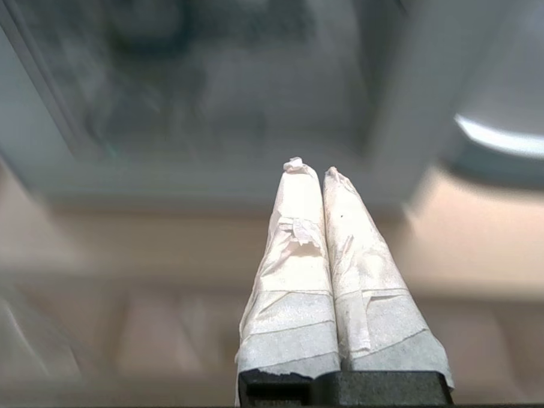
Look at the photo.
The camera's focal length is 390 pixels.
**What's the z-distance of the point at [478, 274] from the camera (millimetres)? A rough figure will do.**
364

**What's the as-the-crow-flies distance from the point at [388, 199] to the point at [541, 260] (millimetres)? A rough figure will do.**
162

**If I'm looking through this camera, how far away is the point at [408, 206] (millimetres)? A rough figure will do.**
402

